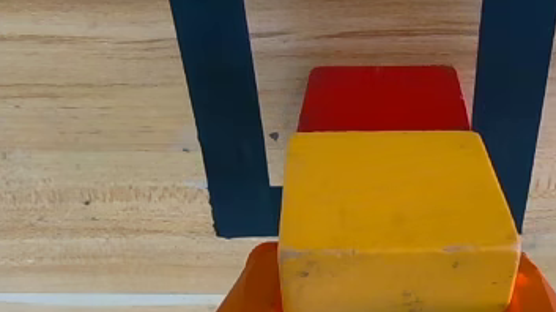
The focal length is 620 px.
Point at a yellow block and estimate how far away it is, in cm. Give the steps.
Pixel: (399, 241)
Endpoints: (279, 262), (517, 259)
Apparent size = sqrt((517 - 279)^2 + (262 - 259)^2) = 238 px
Actual size: about 4.1 cm
Depth = focal length * actual size / apparent size = 620 * 4.1 / 238 = 10.7 cm
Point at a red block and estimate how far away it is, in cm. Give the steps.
Pixel: (347, 96)
Endpoints: (304, 99), (461, 97)
Apparent size = sqrt((461 - 304)^2 + (99 - 97)^2) = 157 px
Actual size: about 3.9 cm
Depth = focal length * actual size / apparent size = 620 * 3.9 / 157 = 15.4 cm
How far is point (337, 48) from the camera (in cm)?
16.8
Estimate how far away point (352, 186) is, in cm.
11.7
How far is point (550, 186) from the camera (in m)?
0.192
